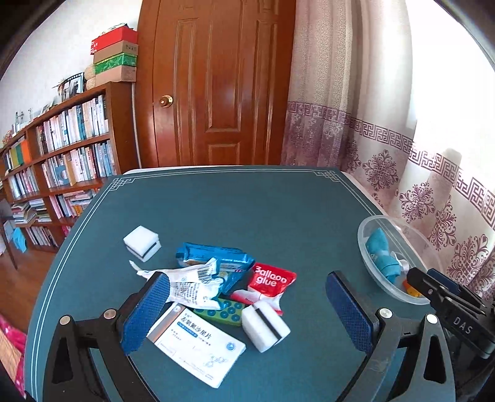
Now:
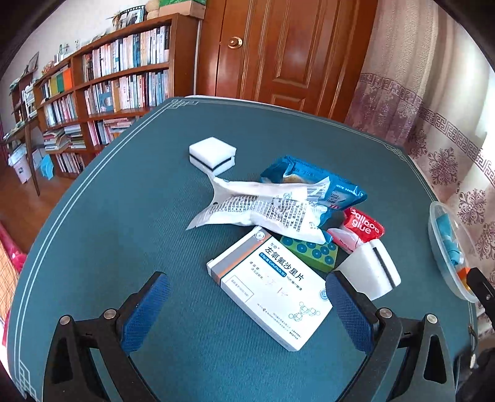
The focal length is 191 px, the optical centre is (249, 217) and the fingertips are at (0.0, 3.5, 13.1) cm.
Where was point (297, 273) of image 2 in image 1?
[206, 333]
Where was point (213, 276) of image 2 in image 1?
[151, 340]
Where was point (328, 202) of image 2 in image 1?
[224, 273]
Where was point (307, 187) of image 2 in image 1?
[197, 270]
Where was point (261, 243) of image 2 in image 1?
[178, 315]
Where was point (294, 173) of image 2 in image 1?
[190, 258]
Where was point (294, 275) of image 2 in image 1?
[204, 335]
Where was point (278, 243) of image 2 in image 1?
[191, 312]
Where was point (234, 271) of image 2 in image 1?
[161, 337]
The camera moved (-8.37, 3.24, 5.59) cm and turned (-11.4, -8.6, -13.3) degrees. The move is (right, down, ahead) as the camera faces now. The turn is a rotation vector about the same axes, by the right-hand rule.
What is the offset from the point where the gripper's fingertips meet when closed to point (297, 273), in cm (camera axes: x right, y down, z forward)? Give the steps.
Same point in image 1: (206, 333)
Lens distortion: too large to triangulate
Depth by eye ≈ 15.3 cm
Right of the camera ≈ 4.1 cm
Down from the camera ≈ 4.8 cm
From the fingertips = (right, down, depth) − fingertips = (4.1, 4.8, 15.3) − (0.0, 3.5, 13.1) = (4.1, 1.3, 2.2) cm
Between the fingers? no
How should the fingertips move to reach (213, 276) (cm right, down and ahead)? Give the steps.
Same point in image 1: (151, 340)
Lens distortion: too large to triangulate
Depth by eye ≈ 15.3 cm
Right of the camera ≈ -3.0 cm
Down from the camera ≈ 4.9 cm
From the fingertips = (right, down, depth) − fingertips = (-3.0, 4.9, 15.3) − (0.0, 3.5, 13.1) = (-3.0, 1.4, 2.2) cm
Between the fingers? no
